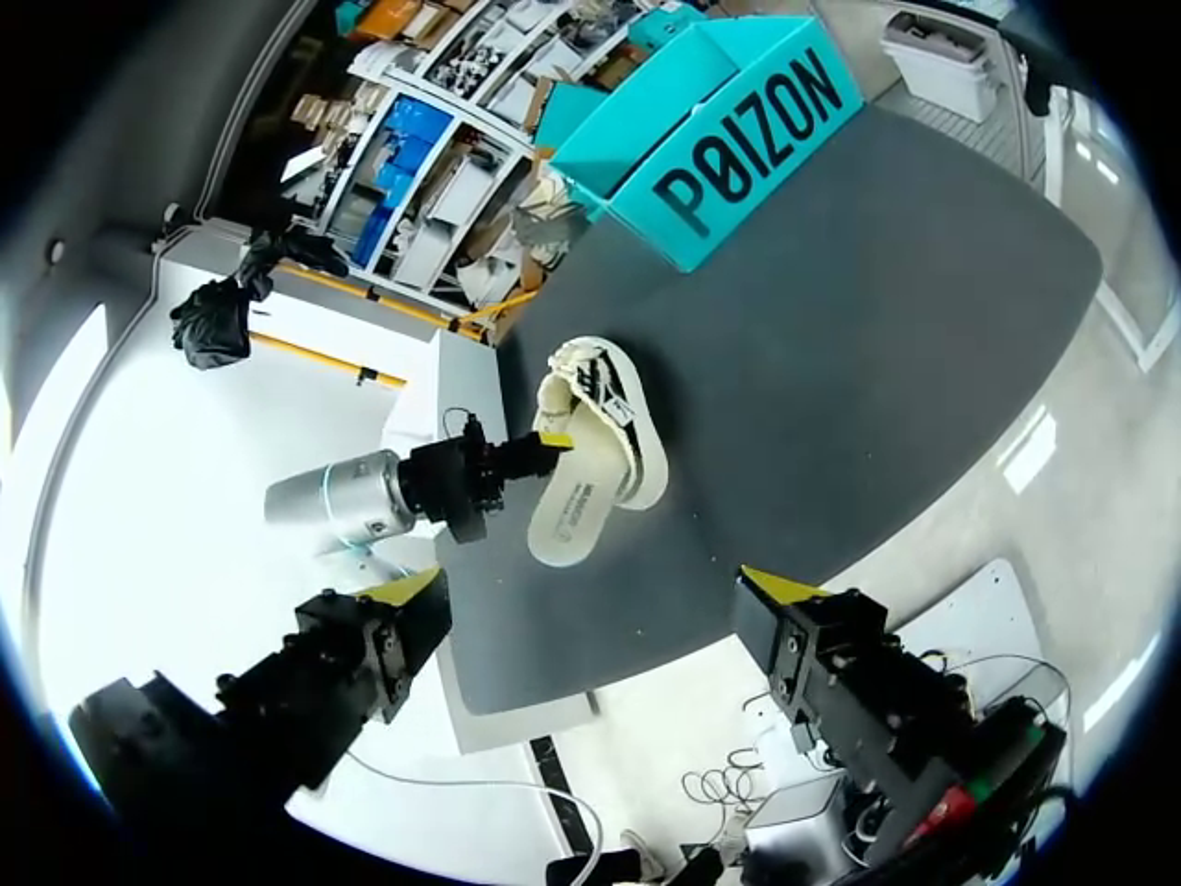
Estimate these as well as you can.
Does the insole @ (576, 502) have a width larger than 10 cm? no
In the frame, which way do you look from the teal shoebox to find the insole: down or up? down
